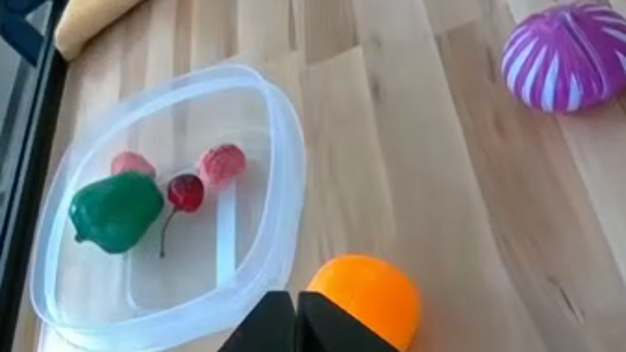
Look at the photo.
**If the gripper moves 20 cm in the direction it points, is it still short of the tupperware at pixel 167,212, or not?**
yes

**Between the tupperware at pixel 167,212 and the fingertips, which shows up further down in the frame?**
the fingertips

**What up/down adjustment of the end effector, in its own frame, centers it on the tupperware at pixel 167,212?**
7.4 cm down

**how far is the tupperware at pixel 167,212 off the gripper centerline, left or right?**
6.4 cm left

